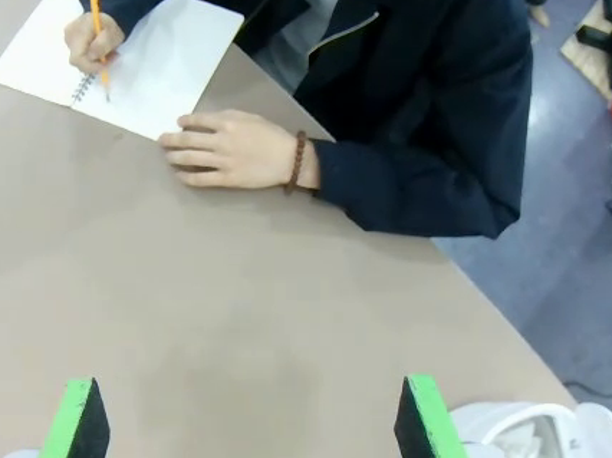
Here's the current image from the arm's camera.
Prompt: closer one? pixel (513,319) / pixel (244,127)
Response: Pixel (244,127).

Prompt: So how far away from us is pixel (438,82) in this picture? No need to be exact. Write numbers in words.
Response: Fifty-four centimetres.

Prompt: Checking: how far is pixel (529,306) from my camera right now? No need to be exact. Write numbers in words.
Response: One hundred fifty-six centimetres.

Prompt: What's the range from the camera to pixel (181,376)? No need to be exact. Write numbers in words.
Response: Fifty-one centimetres.

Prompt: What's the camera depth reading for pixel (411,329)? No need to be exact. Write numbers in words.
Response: Fifty-six centimetres.

